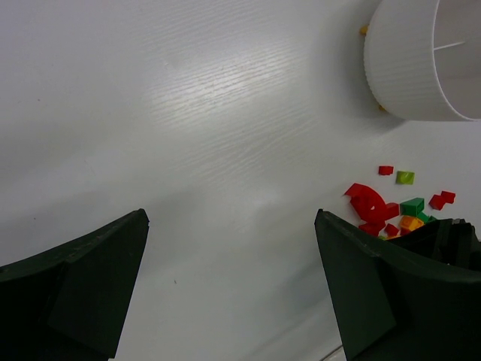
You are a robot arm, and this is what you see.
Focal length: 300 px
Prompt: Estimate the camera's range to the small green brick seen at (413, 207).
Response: 37.7 cm

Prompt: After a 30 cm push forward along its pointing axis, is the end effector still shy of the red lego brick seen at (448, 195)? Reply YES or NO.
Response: NO

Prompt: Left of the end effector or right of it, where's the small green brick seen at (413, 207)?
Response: right

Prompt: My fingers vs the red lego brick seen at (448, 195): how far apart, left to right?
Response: right by 29.7 cm

